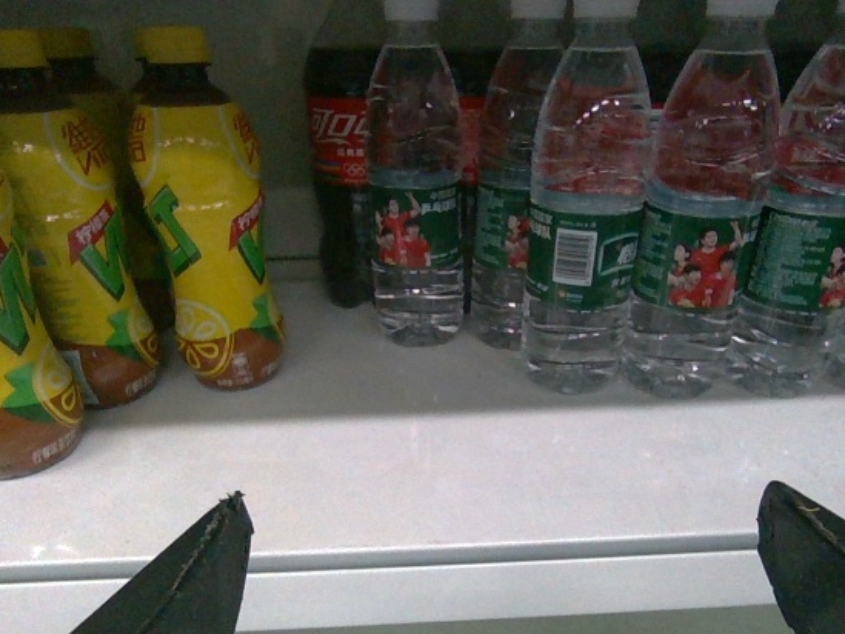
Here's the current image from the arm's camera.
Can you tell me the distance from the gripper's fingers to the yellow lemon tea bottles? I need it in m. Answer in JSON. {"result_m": 0.294}
